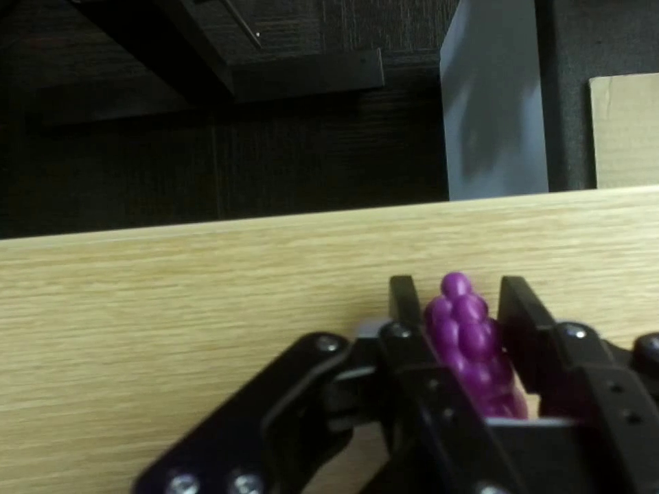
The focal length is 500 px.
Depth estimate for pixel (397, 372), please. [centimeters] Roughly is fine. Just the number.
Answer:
10
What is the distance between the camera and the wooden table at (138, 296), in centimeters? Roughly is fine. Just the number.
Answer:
19
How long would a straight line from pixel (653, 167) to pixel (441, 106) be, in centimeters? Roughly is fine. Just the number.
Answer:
63
